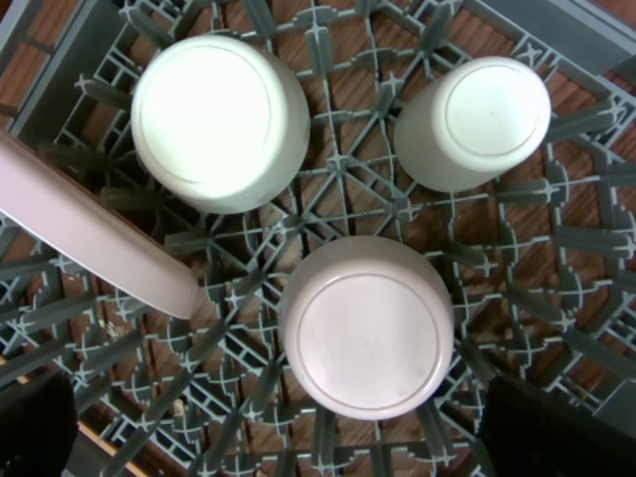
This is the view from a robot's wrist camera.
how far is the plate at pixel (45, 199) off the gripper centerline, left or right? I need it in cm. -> 9.3 left
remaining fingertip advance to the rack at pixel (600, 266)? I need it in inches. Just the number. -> 7.9
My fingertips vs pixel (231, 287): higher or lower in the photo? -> lower
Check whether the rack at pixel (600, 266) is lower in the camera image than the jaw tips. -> no
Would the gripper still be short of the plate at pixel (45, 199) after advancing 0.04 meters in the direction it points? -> yes
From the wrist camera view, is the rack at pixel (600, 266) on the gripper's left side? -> no
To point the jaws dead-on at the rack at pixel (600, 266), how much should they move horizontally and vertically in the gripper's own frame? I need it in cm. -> 23.2 right, 7.6 down
